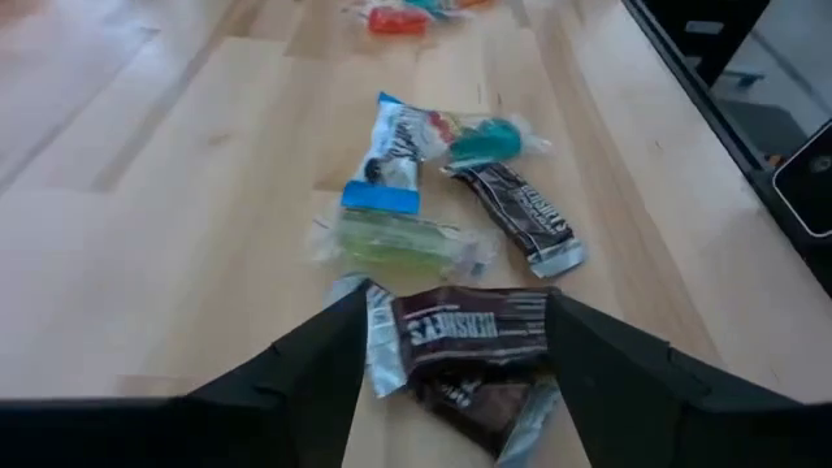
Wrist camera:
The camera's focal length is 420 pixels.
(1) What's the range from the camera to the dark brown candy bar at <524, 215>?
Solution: 0.18 m
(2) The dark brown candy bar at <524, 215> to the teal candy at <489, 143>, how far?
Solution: 0.05 m
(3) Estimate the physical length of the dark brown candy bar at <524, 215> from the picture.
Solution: 0.06 m
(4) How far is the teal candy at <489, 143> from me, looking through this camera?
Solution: 0.22 m
